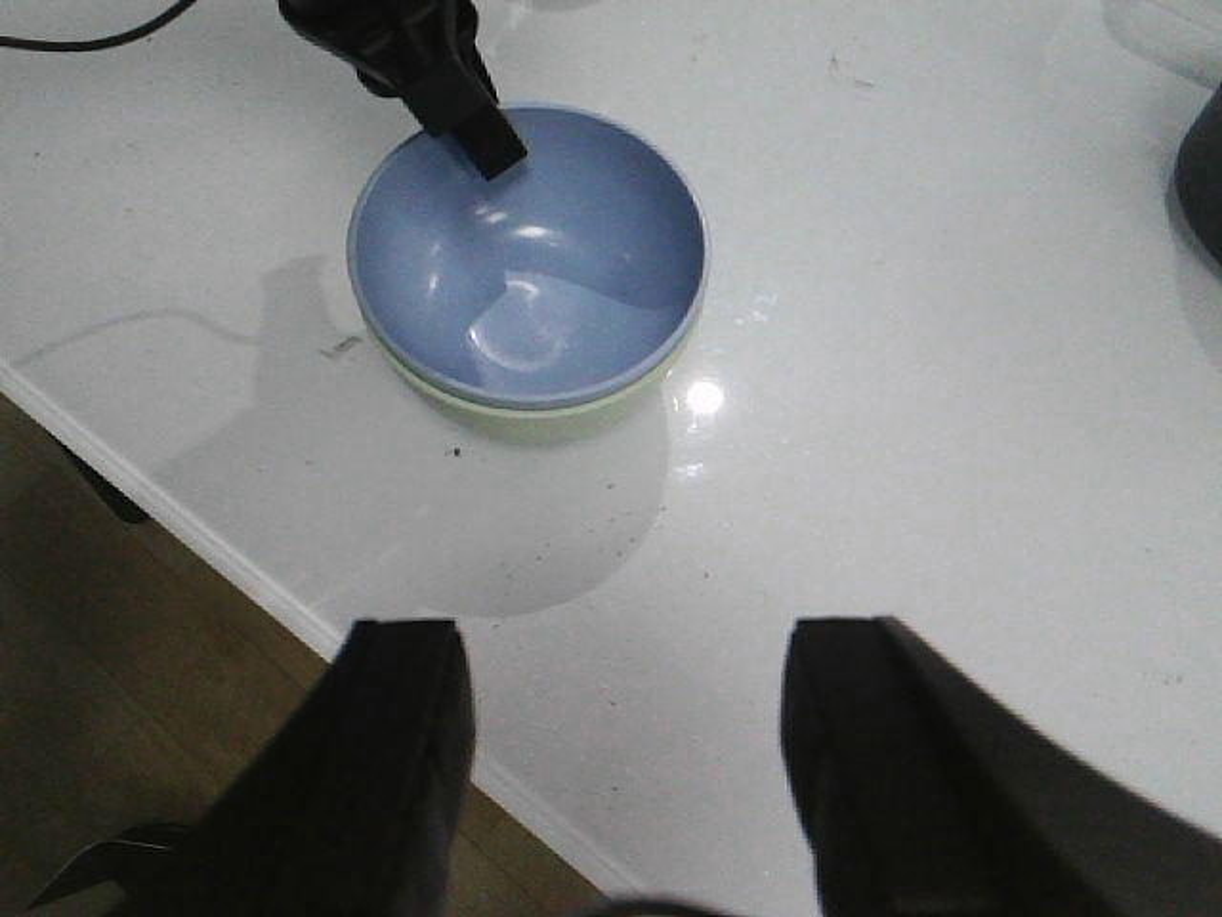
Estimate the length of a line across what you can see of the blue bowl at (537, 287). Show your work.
True span ~ 13.2 cm
Edge pixels: (350, 258), (705, 258)
Span in pixels = 705 - 350 = 355 px
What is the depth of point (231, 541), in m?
0.367
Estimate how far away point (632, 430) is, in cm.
39.7
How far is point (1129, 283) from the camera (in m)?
0.449
